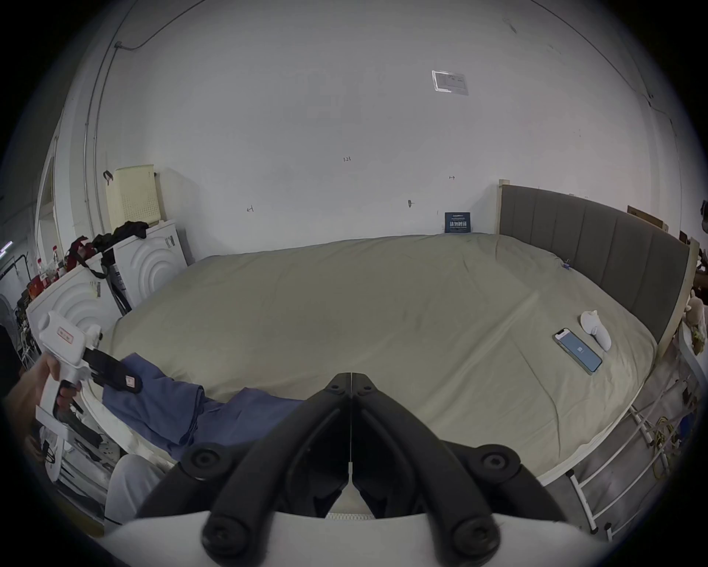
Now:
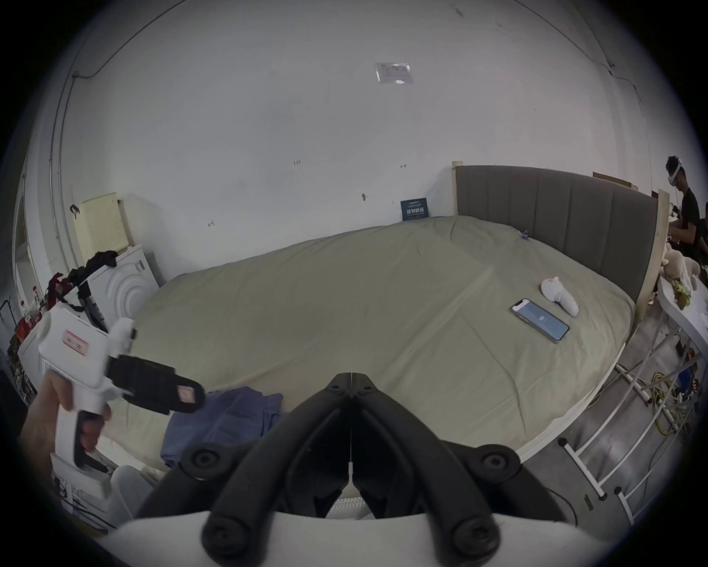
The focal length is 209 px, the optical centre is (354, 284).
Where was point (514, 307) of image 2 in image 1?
[557, 335]
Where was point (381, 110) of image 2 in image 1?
[435, 119]
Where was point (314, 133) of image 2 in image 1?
[367, 133]
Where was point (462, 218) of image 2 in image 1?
[505, 238]
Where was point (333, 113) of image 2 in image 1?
[387, 115]
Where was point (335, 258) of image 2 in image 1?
[381, 262]
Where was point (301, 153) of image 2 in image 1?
[352, 150]
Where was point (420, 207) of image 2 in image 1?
[464, 221]
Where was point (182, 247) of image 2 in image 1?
[217, 229]
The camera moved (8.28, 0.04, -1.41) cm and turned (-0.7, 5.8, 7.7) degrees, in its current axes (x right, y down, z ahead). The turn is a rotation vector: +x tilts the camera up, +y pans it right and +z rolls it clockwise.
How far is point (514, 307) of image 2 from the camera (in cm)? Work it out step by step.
Match in image 1: (557, 335)
Lens distortion: too large to triangulate
Depth by eye ~ 38.7 cm
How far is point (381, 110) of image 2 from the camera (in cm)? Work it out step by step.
Match in image 1: (435, 119)
Lens distortion: too large to triangulate
Depth by eye ~ 93.3 cm
